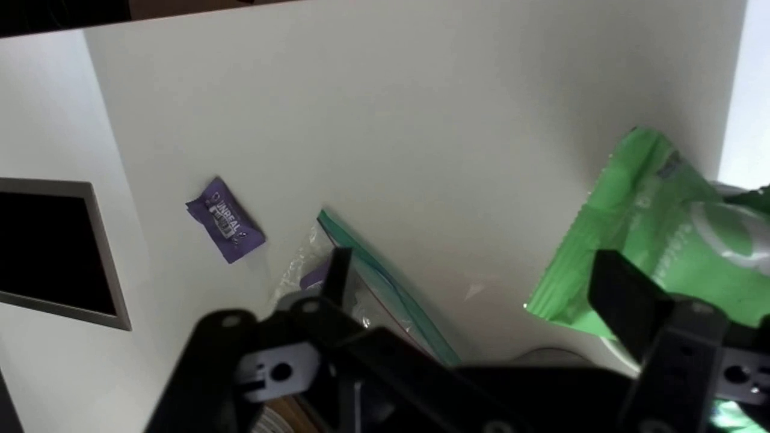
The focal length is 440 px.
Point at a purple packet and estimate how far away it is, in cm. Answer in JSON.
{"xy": [215, 209], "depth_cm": 40.8}
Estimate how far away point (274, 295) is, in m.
0.427
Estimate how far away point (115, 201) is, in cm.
47.5
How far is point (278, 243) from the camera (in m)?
0.408
